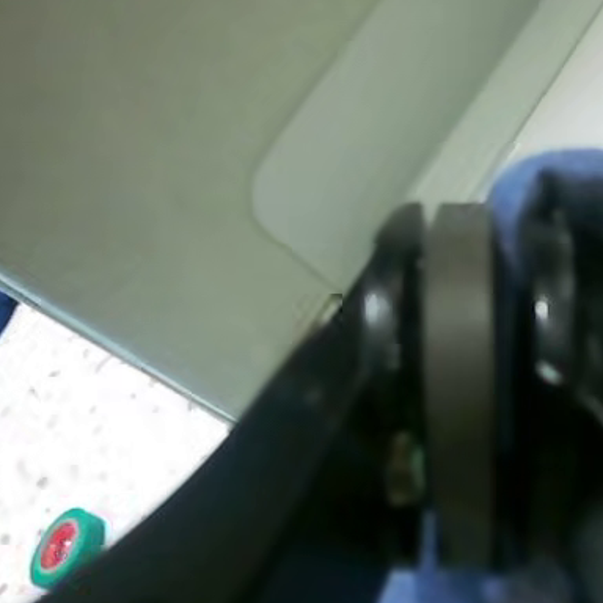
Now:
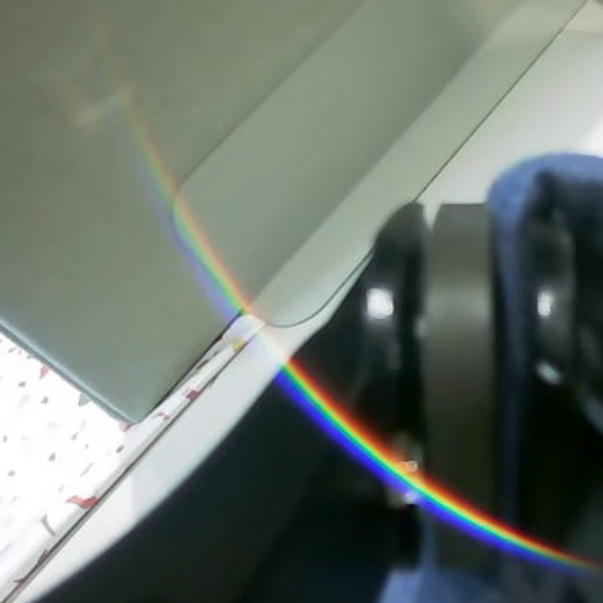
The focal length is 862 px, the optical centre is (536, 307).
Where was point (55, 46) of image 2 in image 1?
[101, 31]
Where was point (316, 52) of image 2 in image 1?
[378, 5]
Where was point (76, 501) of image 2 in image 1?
hidden
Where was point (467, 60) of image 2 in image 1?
out of view
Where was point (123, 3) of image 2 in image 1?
out of view
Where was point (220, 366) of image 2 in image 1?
hidden
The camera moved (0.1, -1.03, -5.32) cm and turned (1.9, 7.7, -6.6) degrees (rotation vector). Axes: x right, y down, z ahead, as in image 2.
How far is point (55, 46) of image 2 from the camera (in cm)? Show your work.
Same point in image 1: (101, 31)
Lens distortion: small
With the camera's turn undone = (101, 31) rotated by (-1.9, -7.7, 6.6) degrees = (-13, -16)
Disparity in x = -13 - 55 = -68 px
Pixels from centre = -13 - 536 = -549 px
Depth = (focal length · move right - pixels from centre · move ahead) / disparity = (862 · 0.1 - (-549) · (-5.32)) / (-68) = (86.2 - 2920.68) / (-68) = -2834.48 / (-68) = 41.7 cm
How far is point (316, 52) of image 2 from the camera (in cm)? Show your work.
Same point in image 1: (378, 5)
Lens distortion: small
With the camera's turn undone = (378, 5) rotated by (-1.9, -7.7, 6.6) degrees = (293, 5)
Disparity in y = 5 - 52 = -47 px
Pixels from centre = 5 - 307 = -302 px
Depth = (focal length · move down - pixels from centre · move ahead) / disparity = (862 · (-1.03) - (-302) · (-5.32)) / (-47) = (-887.86 - 1606.64) / (-47) = -2494.5 / (-47) = 53.1 cm
